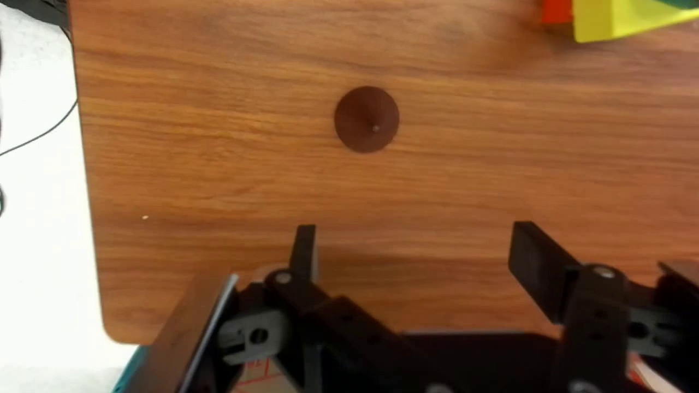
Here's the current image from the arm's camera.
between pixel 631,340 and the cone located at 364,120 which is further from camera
the cone located at 364,120
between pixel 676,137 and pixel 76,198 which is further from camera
pixel 76,198
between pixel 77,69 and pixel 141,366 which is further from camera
pixel 77,69
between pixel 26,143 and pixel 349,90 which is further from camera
pixel 26,143
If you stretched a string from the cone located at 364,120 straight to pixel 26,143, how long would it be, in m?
1.072 m
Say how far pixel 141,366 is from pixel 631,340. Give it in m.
0.129 m
